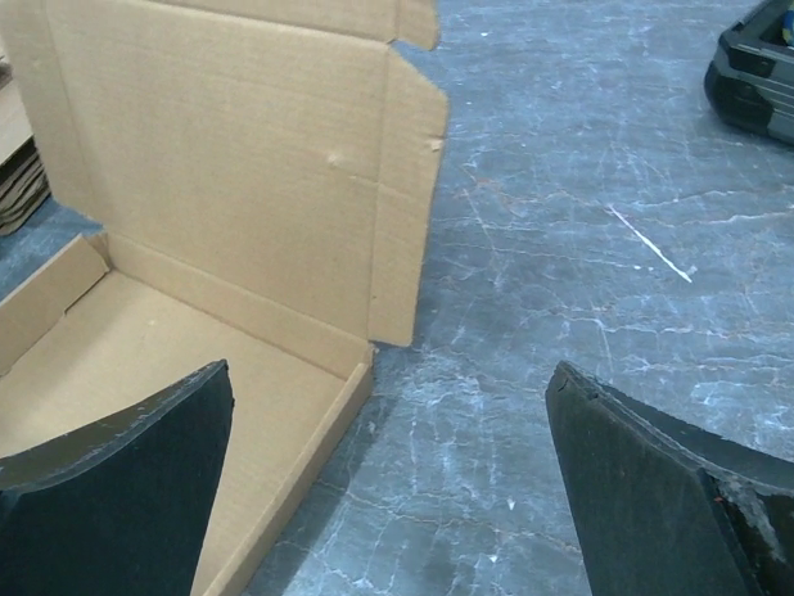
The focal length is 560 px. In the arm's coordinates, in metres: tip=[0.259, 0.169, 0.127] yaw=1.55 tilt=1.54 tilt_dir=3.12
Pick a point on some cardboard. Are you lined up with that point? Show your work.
Cardboard: at (239, 122)
Going straight down, the gripper lands at: (421, 511)
Offset right in the picture ≈ -0.065 m
Offset up in the picture ≈ 0.130 m
Picture right, in the arm's axes = (cos(yaw), sin(yaw)) = (cos(1.55), sin(1.55)) = (0.021, 1.000)
Picture up, in the arm's axes = (-sin(yaw), cos(yaw)) = (-1.000, 0.021)
Move = offset right * picture right + offset up * picture up = -0.065 * (0.021, 1.000) + 0.130 * (-1.000, 0.021) = (-0.131, -0.062) m
Target = tip + move = (0.259, 0.169) + (-0.131, -0.062) = (0.128, 0.107) m
Distance to move = sqrt((-0.131)^2 + (-0.062)^2) = 0.145 m
Lined up (within 0.02 m)? 0.145 >= 0.02, so no
